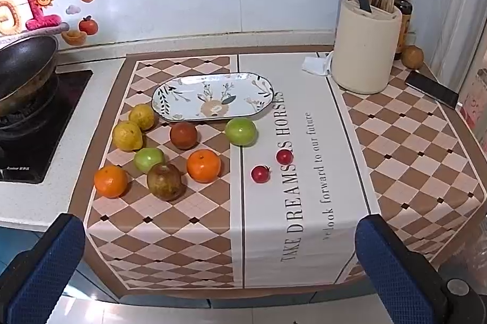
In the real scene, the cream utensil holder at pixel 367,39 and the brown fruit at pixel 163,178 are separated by 51.7 cm, point to point.
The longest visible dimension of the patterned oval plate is 28.2 cm.
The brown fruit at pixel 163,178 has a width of 6.1 cm.
